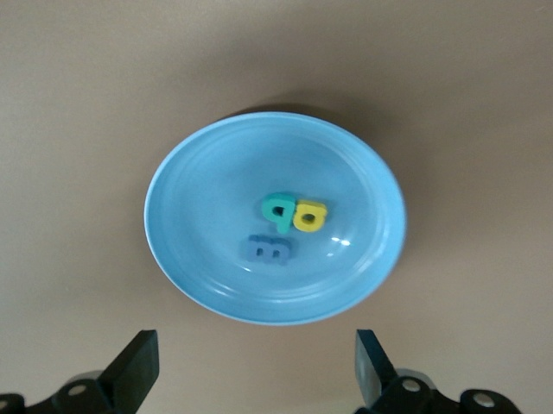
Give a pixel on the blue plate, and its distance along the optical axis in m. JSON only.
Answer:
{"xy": [217, 190], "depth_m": 0.256}

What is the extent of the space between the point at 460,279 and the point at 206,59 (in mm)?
284

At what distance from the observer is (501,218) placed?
27.2 cm

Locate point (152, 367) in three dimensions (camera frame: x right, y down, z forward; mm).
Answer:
(-54, 67, 142)

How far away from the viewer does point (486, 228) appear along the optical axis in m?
0.278

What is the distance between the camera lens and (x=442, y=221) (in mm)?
274

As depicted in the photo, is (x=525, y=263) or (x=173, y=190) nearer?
(x=173, y=190)

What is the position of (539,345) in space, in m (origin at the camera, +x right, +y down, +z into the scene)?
(0.279, 0.145, 0.356)

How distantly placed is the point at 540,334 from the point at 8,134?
0.514 meters

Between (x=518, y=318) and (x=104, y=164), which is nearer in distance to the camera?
(x=104, y=164)

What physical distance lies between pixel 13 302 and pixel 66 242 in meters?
0.109

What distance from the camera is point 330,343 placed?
1.179 feet

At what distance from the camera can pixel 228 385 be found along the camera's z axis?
403mm

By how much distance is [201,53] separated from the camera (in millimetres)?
209

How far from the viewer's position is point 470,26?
0.200 m

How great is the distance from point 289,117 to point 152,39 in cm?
9.7

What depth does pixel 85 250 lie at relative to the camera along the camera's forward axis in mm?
295
